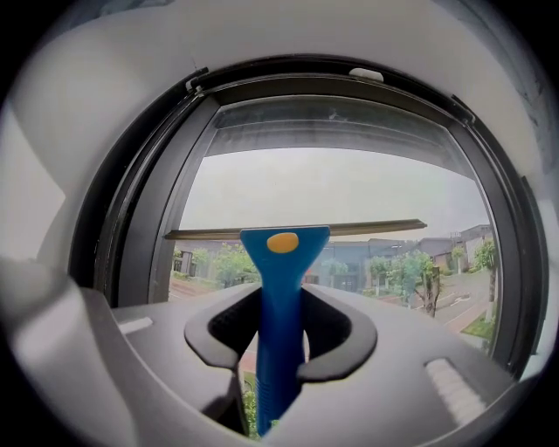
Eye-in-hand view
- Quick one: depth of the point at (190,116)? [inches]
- about 7.7 inches
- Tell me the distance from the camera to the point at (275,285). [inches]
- about 3.7 inches
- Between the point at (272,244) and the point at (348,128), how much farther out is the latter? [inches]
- about 4.6 inches
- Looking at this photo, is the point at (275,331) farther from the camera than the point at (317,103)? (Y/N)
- N
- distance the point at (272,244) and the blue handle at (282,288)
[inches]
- about 1.4 inches
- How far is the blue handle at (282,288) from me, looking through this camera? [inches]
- about 3.6 inches
